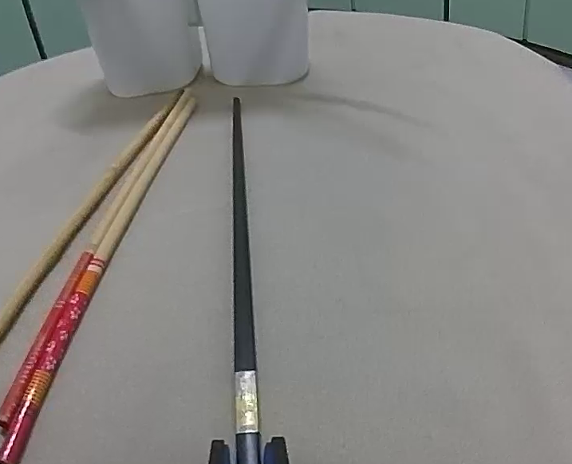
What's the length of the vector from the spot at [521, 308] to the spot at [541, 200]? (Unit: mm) 69
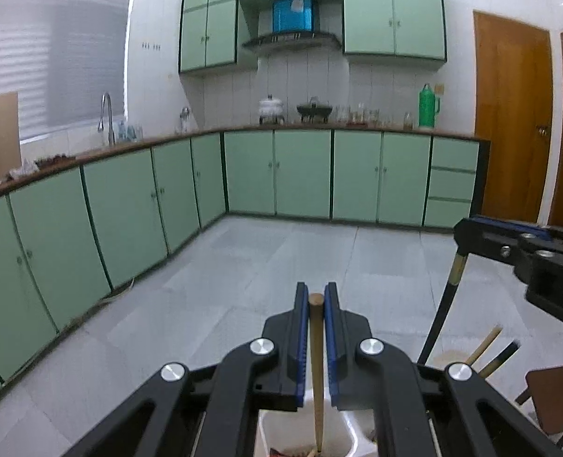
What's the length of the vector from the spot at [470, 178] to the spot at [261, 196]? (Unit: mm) 1677
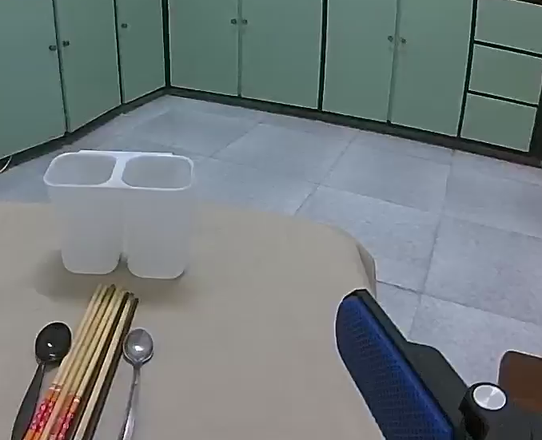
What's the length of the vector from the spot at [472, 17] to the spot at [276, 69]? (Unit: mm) 1051
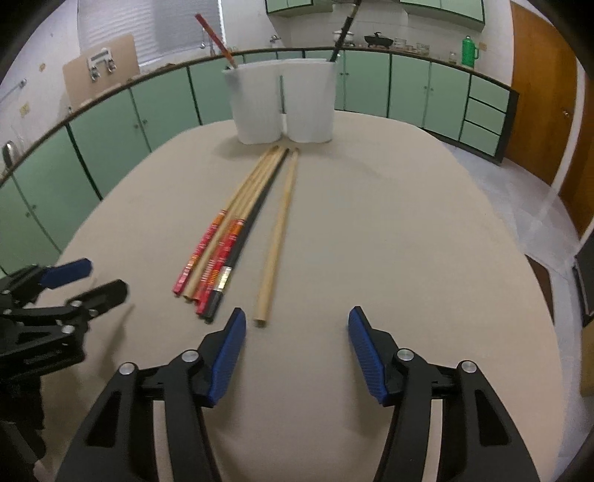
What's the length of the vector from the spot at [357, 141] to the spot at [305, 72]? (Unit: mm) 126
